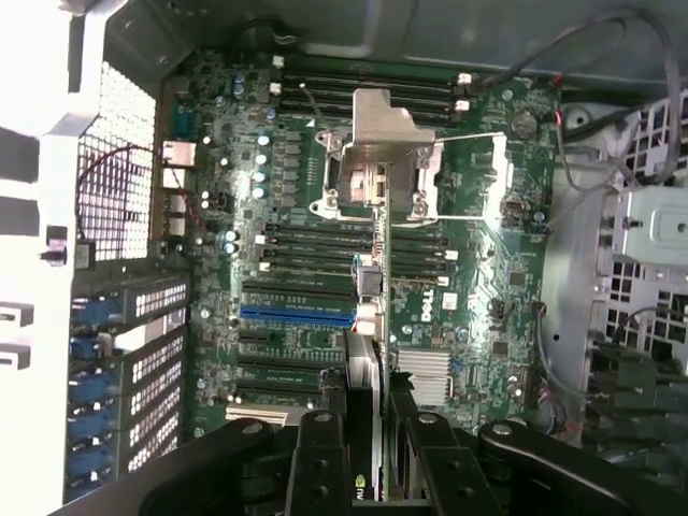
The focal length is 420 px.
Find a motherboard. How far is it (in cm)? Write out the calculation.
Position in the image: (277, 239)
Opposite edges: (180, 242), (543, 259)
Apparent size = √((543 − 180)² + (259 − 242)²) = 363 px
Actual size ≈ 29.4 cm
Depth = focal length × actual size / apparent size = 420 × 29.4 / 363 = 34.0 cm
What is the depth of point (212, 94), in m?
0.336
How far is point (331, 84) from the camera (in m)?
0.334
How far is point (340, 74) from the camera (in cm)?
33.4
